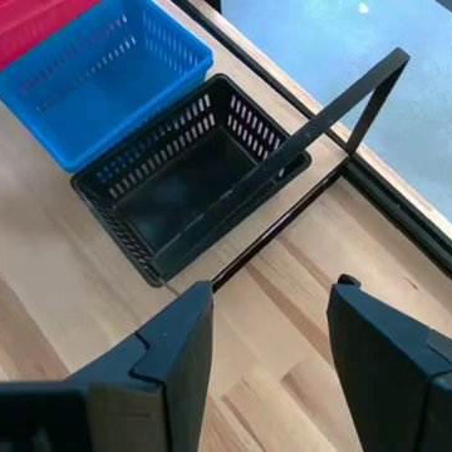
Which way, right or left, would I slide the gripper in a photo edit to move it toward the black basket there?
left
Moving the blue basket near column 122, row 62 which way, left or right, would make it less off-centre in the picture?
right
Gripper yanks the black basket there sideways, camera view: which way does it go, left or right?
right
